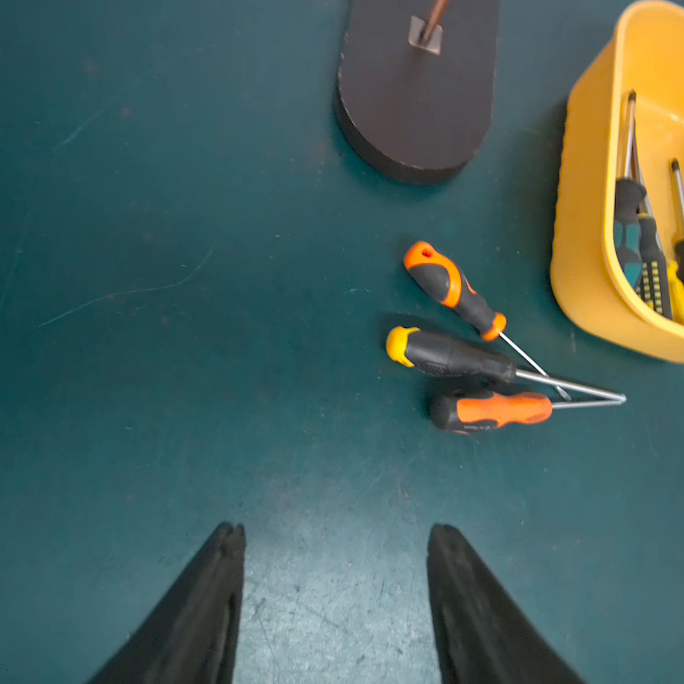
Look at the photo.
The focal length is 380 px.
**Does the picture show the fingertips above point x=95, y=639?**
Yes.

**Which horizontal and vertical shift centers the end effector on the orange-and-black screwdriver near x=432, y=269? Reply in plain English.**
The offset is 6.0 centimetres to the right and 1.1 centimetres up.

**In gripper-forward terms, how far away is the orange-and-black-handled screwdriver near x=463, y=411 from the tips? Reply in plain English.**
12.2 centimetres.

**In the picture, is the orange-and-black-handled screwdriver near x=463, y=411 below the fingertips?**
No.

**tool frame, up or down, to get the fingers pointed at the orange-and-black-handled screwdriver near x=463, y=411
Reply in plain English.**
In the tool frame, the vertical direction toward the orange-and-black-handled screwdriver near x=463, y=411 is down.

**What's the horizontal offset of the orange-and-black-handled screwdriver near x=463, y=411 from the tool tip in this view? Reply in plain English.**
7.4 centimetres to the right.

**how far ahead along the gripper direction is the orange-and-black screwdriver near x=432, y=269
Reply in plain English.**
Something like 17.7 centimetres.

